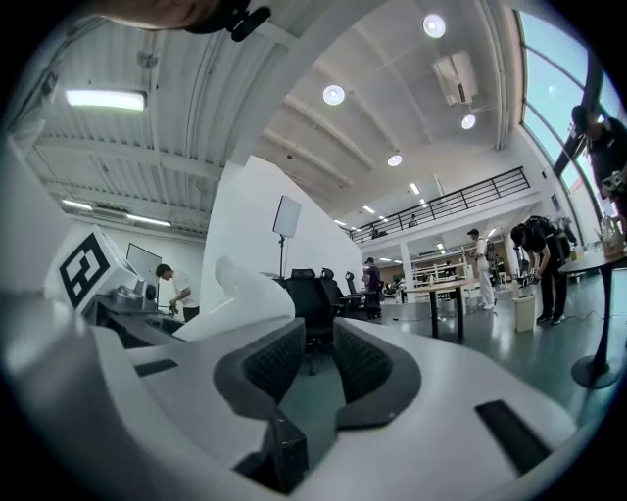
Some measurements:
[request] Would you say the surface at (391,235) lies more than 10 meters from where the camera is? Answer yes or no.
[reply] No
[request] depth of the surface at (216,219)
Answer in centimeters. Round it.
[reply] Approximately 144 centimeters
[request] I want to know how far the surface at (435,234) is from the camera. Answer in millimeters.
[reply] Approximately 4284 millimeters
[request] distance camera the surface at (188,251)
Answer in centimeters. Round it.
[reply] Approximately 365 centimeters
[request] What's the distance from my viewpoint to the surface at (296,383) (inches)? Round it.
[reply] Approximately 41 inches
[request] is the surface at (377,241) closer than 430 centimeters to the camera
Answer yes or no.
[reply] No
